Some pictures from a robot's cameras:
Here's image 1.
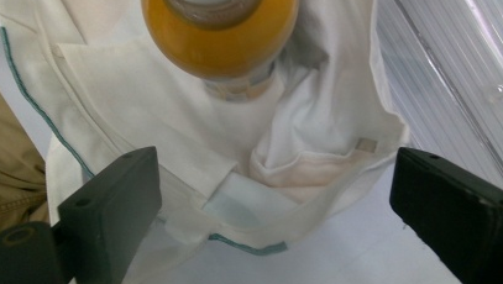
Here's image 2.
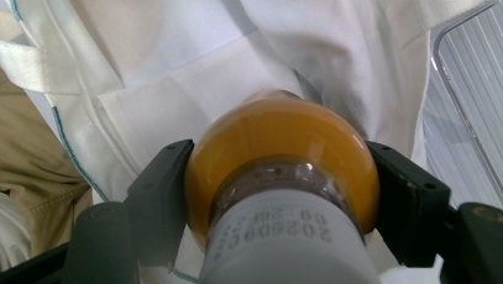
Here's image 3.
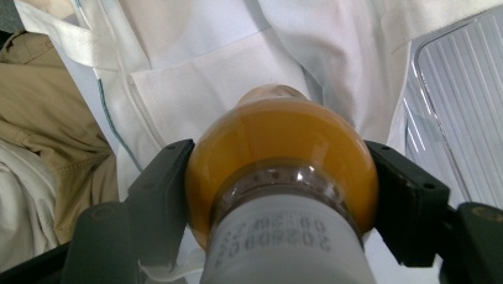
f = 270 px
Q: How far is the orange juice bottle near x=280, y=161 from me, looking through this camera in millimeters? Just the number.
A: 72
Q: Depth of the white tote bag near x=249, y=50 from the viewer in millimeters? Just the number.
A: 243
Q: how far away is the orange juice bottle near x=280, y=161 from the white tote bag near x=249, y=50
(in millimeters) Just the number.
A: 193
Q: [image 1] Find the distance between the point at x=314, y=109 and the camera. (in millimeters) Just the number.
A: 169
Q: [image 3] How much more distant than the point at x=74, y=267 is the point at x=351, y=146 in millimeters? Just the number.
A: 27
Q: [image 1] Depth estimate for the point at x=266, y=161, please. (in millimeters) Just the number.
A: 182
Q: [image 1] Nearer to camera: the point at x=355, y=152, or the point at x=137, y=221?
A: point at x=137, y=221
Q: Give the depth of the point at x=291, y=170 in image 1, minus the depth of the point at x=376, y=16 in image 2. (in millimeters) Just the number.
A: 34
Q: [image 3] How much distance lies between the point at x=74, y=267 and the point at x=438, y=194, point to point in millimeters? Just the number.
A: 85
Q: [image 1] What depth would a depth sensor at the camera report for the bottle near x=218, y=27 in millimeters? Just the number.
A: 98
